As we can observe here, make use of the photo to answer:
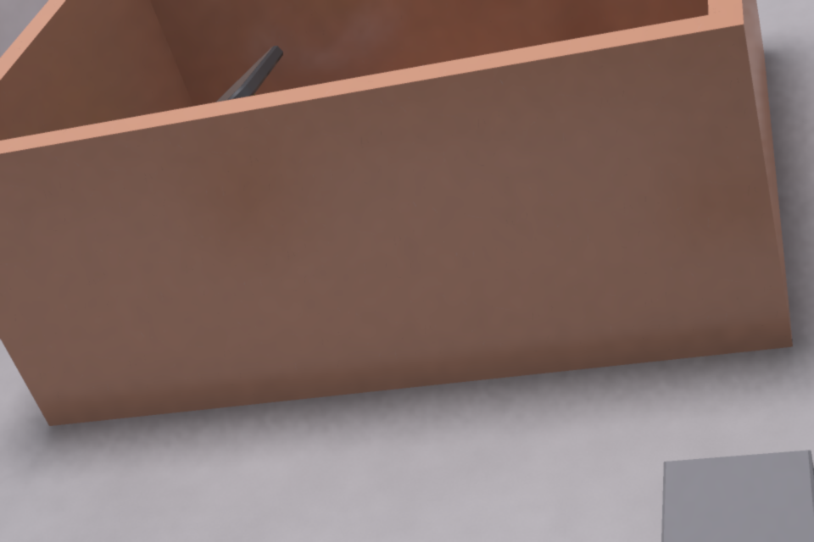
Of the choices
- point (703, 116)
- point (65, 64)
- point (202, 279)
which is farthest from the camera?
point (65, 64)

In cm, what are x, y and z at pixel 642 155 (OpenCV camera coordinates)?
(10.2, -5.0, 59.5)

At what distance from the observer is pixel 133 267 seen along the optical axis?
680mm

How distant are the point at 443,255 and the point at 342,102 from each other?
9.1 centimetres

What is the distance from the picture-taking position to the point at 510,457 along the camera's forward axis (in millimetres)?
635

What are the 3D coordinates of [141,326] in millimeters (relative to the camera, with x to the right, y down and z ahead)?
(-137, 29, 703)

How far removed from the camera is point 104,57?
0.845 metres

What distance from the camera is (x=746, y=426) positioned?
609mm

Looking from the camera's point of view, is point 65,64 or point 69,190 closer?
point 69,190

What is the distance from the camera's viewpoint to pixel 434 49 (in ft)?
2.961

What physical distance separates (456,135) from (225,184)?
11.5 centimetres

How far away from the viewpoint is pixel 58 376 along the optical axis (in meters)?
0.734

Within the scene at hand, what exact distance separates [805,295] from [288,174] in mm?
259

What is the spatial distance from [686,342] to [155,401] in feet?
0.926

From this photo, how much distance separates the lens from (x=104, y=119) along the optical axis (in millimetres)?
834

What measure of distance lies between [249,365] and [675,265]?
0.739 ft

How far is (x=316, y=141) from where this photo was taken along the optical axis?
618 mm

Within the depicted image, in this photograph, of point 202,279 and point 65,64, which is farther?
point 65,64

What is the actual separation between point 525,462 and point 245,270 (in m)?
0.165

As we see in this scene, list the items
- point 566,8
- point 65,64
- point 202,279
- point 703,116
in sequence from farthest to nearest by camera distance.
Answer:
1. point 566,8
2. point 65,64
3. point 202,279
4. point 703,116

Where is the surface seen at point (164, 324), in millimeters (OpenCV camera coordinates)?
(-124, 28, 699)

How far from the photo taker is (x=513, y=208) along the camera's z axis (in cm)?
62.2

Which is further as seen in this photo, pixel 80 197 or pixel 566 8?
pixel 566 8
